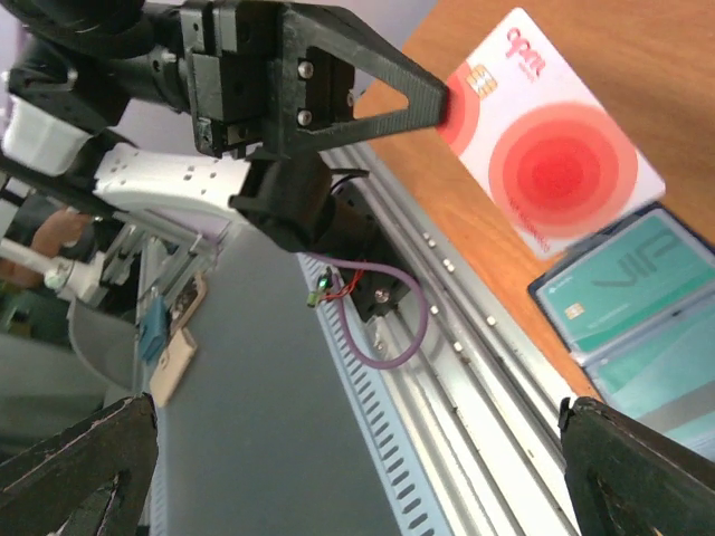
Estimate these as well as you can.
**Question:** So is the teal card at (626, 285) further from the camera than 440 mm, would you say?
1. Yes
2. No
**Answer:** 2

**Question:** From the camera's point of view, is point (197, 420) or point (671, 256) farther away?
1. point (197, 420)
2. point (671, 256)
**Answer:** 1

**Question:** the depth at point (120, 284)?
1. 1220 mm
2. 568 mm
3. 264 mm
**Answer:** 1

